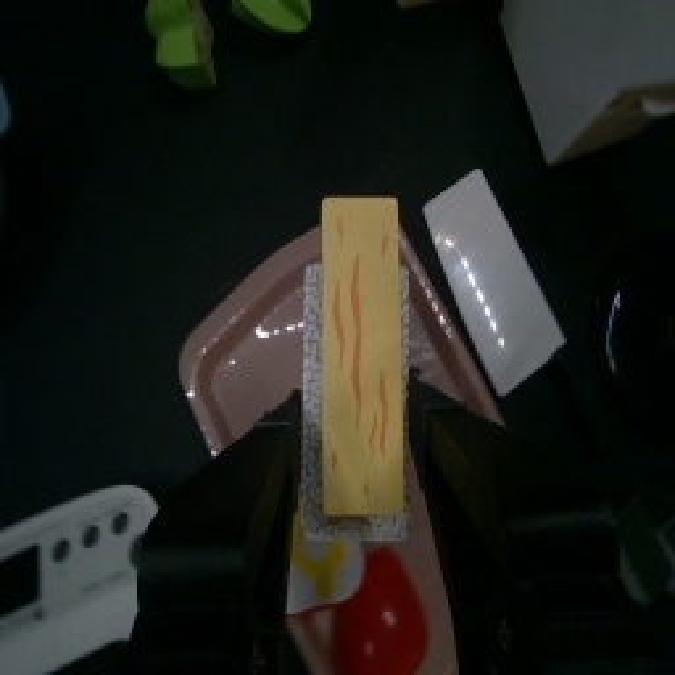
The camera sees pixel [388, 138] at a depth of 273 mm.
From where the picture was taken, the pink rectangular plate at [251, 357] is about 250 mm away.
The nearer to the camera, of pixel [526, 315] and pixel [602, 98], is pixel [602, 98].
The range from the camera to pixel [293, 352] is 251 mm.
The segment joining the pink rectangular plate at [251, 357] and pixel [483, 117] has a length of 195 mm.
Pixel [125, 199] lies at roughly 260 mm from the camera.
